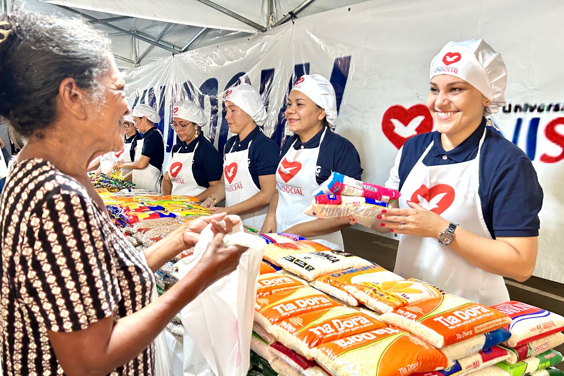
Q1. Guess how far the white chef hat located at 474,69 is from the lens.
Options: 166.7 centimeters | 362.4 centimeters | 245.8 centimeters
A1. 166.7 centimeters

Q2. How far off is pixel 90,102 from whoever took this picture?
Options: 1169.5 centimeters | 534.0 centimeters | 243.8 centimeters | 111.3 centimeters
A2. 111.3 centimeters

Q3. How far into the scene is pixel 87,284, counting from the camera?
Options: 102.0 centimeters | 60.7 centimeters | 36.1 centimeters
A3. 102.0 centimeters

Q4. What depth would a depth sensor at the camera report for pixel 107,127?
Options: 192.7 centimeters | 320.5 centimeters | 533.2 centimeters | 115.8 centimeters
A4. 115.8 centimeters

